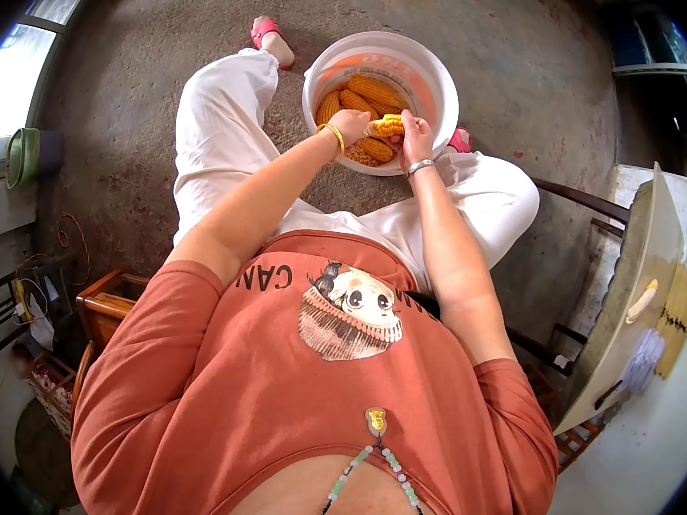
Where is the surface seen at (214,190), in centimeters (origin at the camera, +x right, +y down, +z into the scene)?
(-20.1, -10.5, 36.6)

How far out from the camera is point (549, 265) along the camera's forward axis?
40.67 inches

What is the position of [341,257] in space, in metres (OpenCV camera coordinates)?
(-0.003, 0.000, 0.322)

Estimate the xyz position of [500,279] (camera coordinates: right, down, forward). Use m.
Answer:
(0.707, 0.095, 1.036)

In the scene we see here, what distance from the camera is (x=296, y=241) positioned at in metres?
0.321

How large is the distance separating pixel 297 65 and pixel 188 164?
1.860ft

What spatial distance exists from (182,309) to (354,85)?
0.655m

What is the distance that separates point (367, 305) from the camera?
23.9 centimetres

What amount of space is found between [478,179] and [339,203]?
0.485 m

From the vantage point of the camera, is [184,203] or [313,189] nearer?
[184,203]

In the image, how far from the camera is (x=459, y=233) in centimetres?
36.4

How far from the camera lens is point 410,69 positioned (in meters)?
0.491

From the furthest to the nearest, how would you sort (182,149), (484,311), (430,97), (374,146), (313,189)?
1. (313,189)
2. (374,146)
3. (430,97)
4. (182,149)
5. (484,311)

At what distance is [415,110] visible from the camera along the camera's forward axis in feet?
2.043

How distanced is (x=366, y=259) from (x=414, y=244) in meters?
0.134

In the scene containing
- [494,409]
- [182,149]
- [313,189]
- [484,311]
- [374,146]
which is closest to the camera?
[494,409]

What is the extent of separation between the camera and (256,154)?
0.402 metres

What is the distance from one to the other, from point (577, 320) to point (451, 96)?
1575 millimetres

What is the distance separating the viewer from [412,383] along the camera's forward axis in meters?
0.178

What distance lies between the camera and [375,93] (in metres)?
0.601

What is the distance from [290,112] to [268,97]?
0.633ft

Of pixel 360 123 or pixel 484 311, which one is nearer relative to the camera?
pixel 484 311

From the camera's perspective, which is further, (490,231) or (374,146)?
(374,146)
